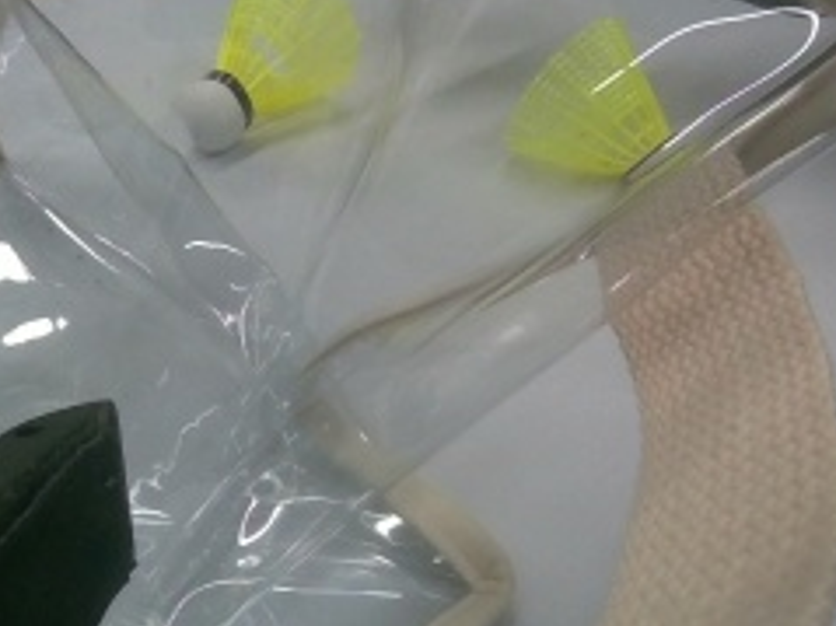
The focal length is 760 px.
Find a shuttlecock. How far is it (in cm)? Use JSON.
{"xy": [585, 127], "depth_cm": 28.9}
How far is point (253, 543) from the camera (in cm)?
16.8
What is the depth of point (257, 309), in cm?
23.4
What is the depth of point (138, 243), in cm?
25.1
